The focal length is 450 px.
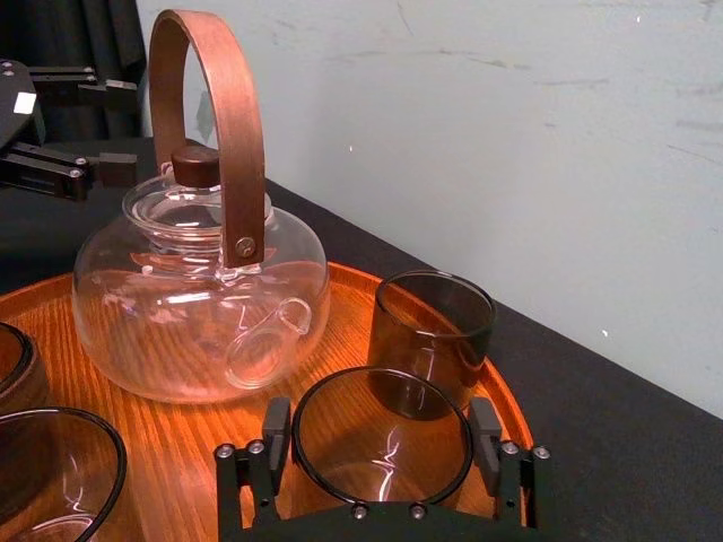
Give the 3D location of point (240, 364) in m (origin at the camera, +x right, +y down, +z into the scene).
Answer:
(-0.061, 0.043, 0.220)

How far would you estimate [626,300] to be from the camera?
317 millimetres

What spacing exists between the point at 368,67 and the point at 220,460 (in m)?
0.396

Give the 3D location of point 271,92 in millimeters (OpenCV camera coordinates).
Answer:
(-118, -237, 564)

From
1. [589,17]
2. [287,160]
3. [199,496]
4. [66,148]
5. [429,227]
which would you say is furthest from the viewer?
[66,148]

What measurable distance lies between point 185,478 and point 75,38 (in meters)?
0.874

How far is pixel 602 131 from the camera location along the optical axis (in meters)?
0.297

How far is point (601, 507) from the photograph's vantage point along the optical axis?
219mm

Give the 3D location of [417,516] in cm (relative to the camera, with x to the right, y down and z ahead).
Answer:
(1.4, 6.5, 12.0)

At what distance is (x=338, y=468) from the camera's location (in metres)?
0.194

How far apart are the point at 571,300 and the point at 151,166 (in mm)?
560

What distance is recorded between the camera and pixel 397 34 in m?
0.398

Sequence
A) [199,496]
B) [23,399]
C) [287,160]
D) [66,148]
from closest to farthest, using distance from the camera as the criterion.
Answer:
1. [23,399]
2. [199,496]
3. [287,160]
4. [66,148]

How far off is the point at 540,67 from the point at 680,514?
287mm

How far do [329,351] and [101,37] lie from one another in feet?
2.653

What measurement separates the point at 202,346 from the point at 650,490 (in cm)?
24.1

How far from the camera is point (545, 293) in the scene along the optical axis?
36.3 centimetres

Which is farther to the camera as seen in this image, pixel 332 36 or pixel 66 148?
pixel 66 148

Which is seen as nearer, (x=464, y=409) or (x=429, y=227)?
(x=464, y=409)

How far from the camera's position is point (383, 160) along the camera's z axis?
456 mm

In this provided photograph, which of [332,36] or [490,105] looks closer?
[490,105]

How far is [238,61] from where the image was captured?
0.185 meters

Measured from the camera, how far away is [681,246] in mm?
282
